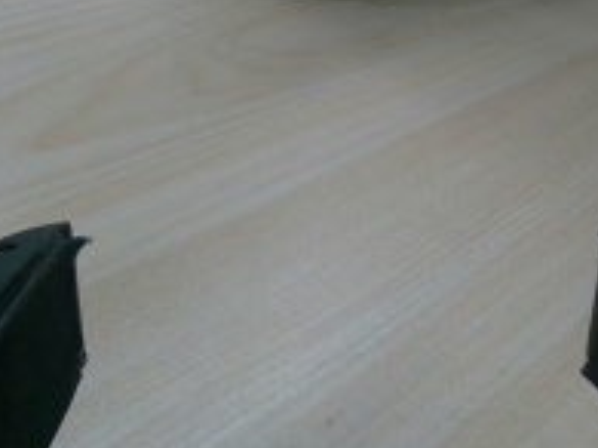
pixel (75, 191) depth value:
7.2 in.
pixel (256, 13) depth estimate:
10.3 in.
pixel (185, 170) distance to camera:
7.7 in.
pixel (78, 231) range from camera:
6.9 in.
